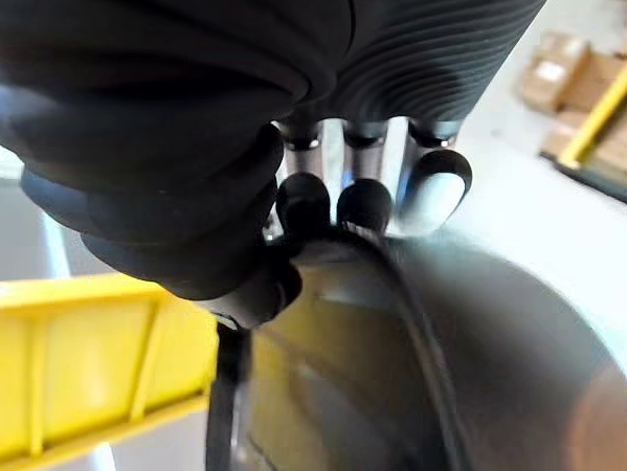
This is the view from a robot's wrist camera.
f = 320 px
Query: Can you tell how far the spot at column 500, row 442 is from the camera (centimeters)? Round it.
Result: Approximately 7 cm.
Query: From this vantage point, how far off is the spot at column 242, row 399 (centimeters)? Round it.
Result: Approximately 17 cm.
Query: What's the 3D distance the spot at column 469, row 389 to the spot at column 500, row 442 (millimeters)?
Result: Approximately 12 mm.
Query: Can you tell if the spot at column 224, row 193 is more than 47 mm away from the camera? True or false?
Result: True.
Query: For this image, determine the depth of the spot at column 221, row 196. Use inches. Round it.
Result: Approximately 3 in.
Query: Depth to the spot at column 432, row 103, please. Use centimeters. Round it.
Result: Approximately 10 cm.
